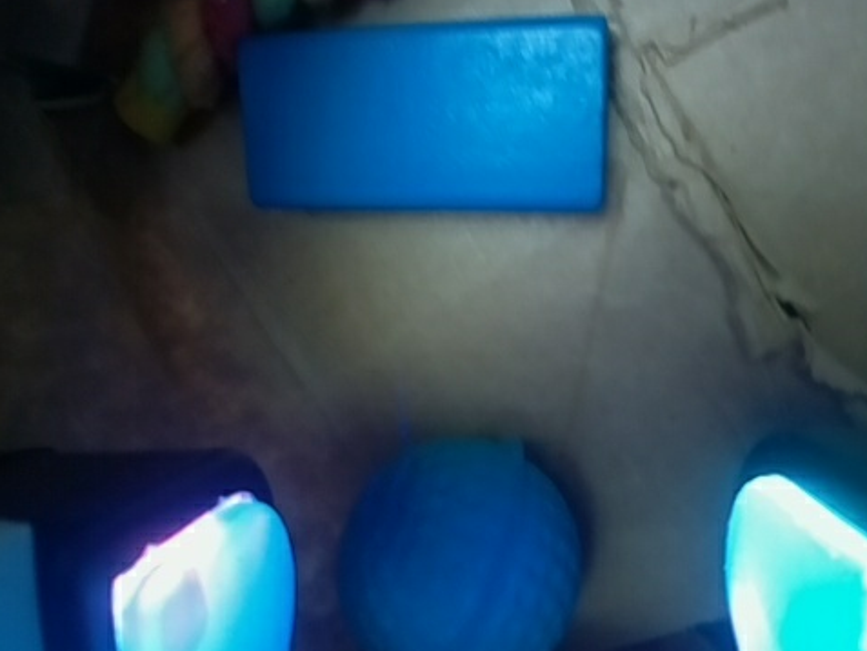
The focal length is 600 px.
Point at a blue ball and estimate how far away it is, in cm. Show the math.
Position in the image: (460, 548)
Opposite edges: (338, 570), (580, 570)
Span in pixels = 580 - 338 = 242 px
Physical span ≈ 4.0 cm
Depth = focal length · physical span / span in pixels = 600 · 4.0 / 242 = 9.9 cm
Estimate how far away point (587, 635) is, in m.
0.120
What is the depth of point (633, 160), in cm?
10.6
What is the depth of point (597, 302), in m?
0.111
